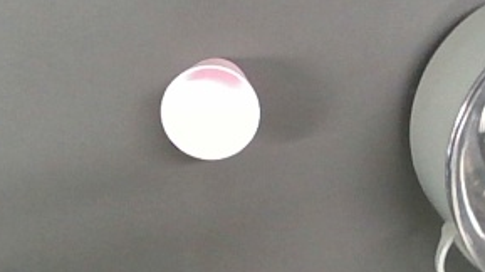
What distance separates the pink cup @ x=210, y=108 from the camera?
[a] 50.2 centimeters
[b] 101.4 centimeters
a

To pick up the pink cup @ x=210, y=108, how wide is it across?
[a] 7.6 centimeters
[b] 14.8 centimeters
a

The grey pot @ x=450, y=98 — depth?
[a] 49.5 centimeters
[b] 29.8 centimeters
a

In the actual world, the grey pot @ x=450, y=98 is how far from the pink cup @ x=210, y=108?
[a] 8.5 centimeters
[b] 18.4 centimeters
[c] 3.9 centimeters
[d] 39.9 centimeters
b

